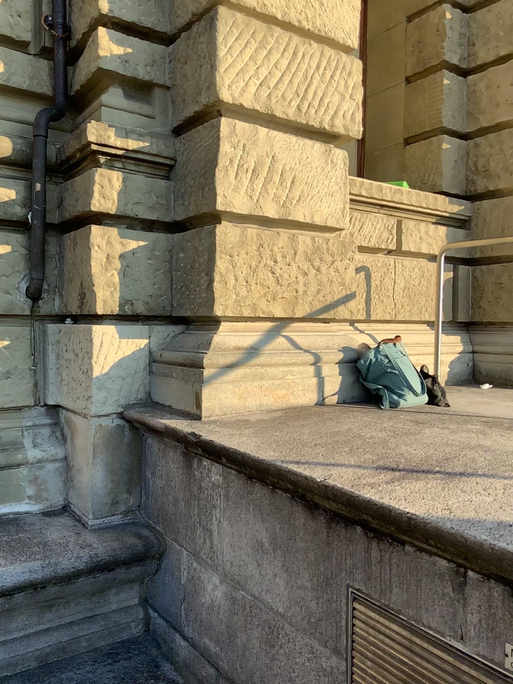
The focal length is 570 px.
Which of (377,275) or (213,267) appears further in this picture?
(377,275)

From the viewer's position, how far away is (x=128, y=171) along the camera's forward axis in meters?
2.93

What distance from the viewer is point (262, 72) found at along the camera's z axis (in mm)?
2824

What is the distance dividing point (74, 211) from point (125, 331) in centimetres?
83

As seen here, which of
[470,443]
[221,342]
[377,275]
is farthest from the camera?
[377,275]

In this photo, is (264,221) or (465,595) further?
(264,221)

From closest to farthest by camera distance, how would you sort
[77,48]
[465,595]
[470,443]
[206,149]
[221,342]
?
[465,595] → [470,443] → [221,342] → [206,149] → [77,48]

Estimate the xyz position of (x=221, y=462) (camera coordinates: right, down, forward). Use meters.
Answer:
(-0.13, 0.50, 2.23)

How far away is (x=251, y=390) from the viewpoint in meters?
2.67

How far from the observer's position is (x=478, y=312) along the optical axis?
4512 mm

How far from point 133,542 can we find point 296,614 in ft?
3.54

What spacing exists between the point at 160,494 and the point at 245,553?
2.50ft

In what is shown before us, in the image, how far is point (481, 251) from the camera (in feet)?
14.6

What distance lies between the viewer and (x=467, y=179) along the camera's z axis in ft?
14.9

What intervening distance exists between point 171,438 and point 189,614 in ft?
2.73

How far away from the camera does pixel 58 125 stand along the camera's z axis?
322 cm

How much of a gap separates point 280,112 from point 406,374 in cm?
151

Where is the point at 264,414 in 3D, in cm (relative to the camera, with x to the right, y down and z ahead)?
(4, 37, 261)

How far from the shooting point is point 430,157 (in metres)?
4.57

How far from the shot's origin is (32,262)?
3105 millimetres

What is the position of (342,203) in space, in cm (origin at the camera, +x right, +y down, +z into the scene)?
(48, -73, 315)

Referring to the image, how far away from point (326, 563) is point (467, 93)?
408 cm
